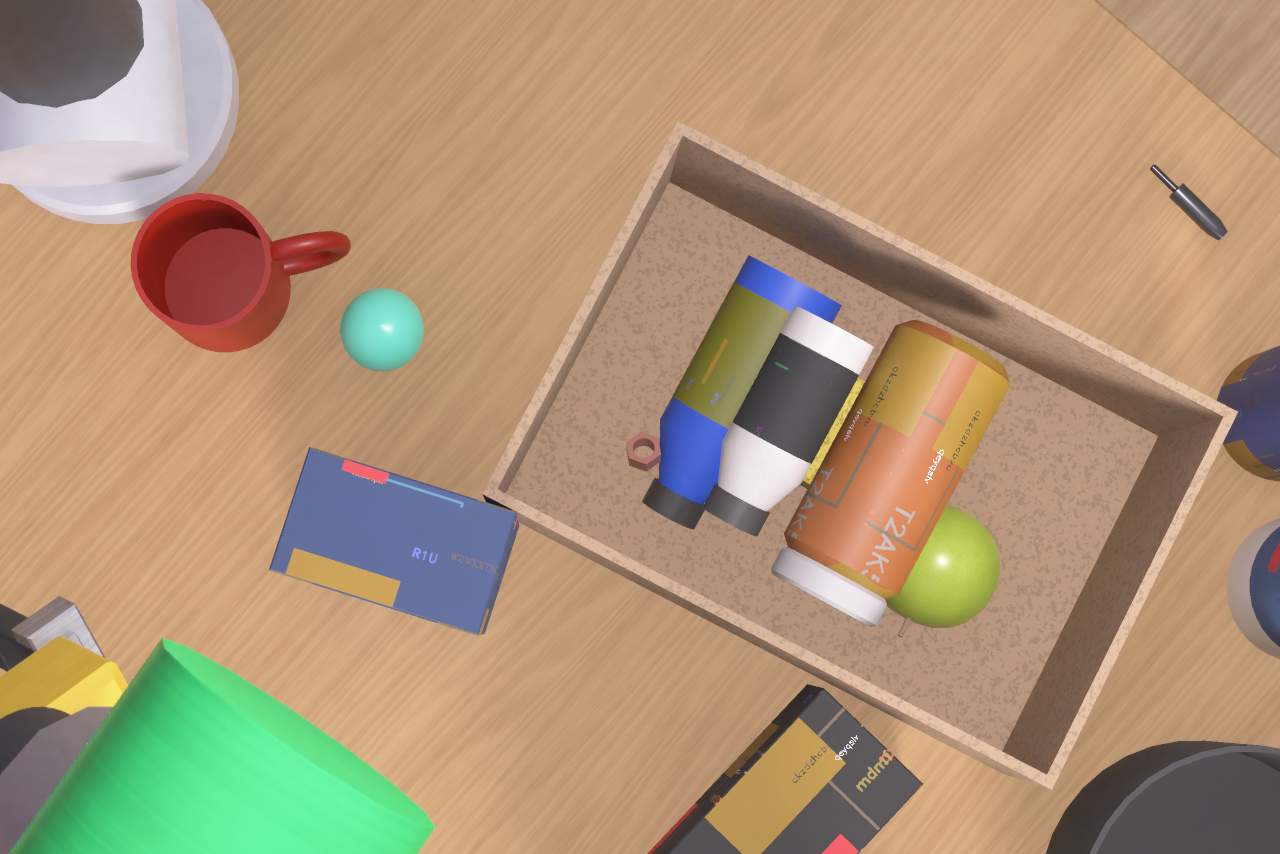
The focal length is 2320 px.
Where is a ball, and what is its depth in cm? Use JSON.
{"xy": [381, 329], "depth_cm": 116.5}
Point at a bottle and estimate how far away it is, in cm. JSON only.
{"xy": [723, 385], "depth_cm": 113.2}
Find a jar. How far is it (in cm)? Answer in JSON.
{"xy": [891, 470], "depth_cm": 109.0}
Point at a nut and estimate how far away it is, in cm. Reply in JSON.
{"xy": [647, 442], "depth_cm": 115.5}
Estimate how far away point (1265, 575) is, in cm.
115.1
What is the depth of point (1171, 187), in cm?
122.5
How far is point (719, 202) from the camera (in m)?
1.20
